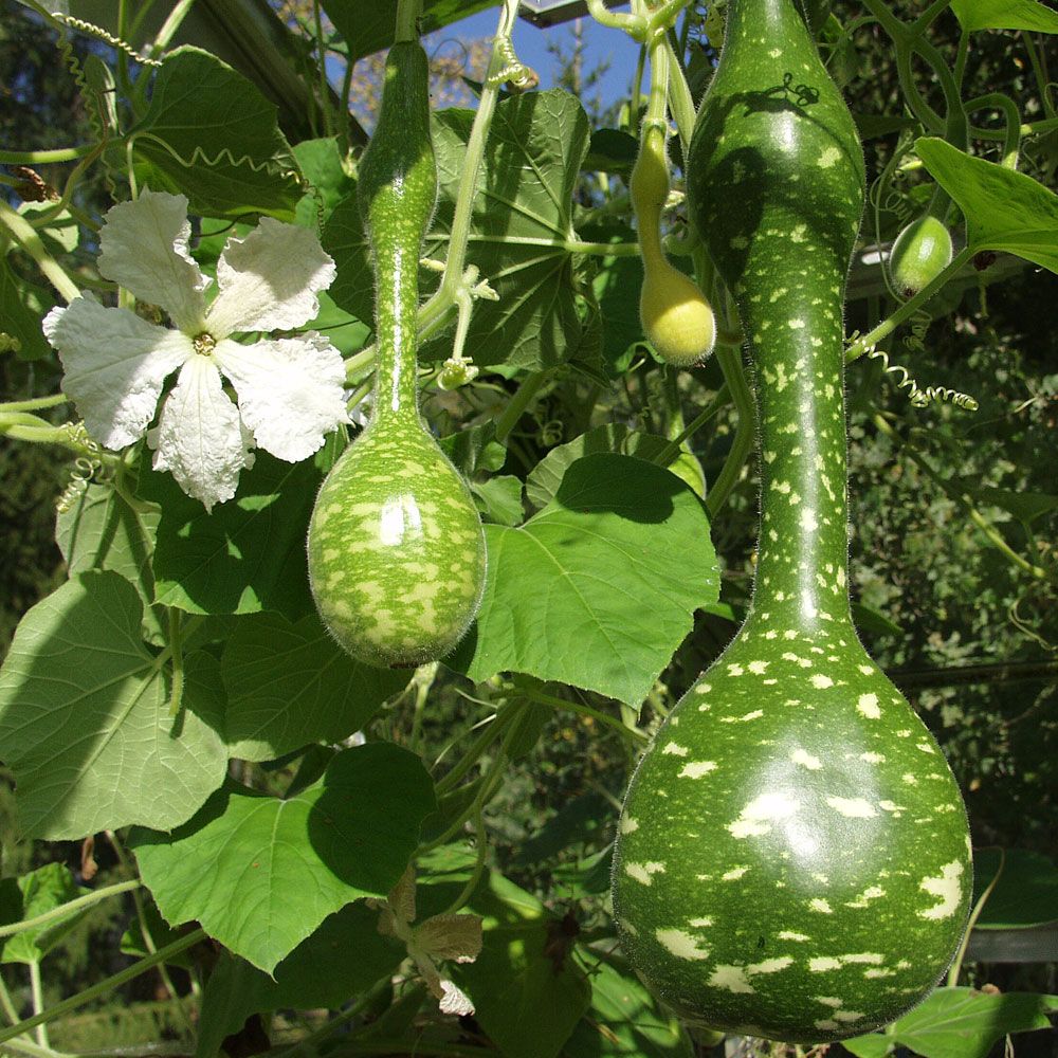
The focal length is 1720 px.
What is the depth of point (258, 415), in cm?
60.7
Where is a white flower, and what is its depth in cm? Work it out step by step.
Location: (202, 347)
Edge pixels: (101, 265), (323, 442)
Size in pixels = sqrt((323 - 101)^2 + (442 - 265)^2) = 284 px
Actual size ≈ 10.2 cm
Distance = focal length * actual size / size in pixels = 1720 * 10.2 / 284 = 61.8 cm
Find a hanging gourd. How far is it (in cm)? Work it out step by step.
Location: (397, 463)
Edge pixels: (393, 662), (401, 40)
Size in pixels = sqrt((401 - 393)^2 + (662 - 40)^2) = 622 px
Actual size ≈ 19.5 cm
Distance = focal length * actual size / size in pixels = 1720 * 19.5 / 622 = 53.9 cm
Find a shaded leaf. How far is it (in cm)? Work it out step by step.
Location: (289, 853)
Edge pixels: (158, 906), (433, 794)
Size in pixels = sqrt((433 - 158)^2 + (906 - 794)^2) = 297 px
Actual size ≈ 12.0 cm
Distance = focal length * actual size / size in pixels = 1720 * 12.0 / 297 = 69.5 cm
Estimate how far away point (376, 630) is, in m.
0.519
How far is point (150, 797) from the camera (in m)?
0.695
